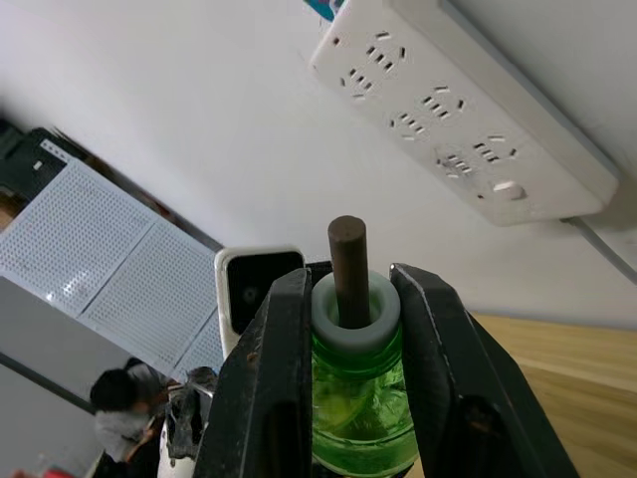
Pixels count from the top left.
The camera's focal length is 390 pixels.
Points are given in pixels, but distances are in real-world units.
- Next, the distance between point (588, 339) and point (524, 185).
- 26.2 centimeters.
- Checking: how far is point (282, 52) from point (612, 177)?
- 23.1 centimeters.
- Along the viewing direction, how far away is point (405, 194)?
- 37.1 centimeters.
- Which is the far one, point (505, 384) or point (232, 259)?
- Point (232, 259).
- Please tell me the depth of point (588, 339) as seen from the camera.
- 38.8 centimeters.
- Pick the farther one: point (524, 185) or point (282, 52).
- Point (282, 52).
- how about point (612, 177), is it farther than 30 centimeters from the camera
- No.
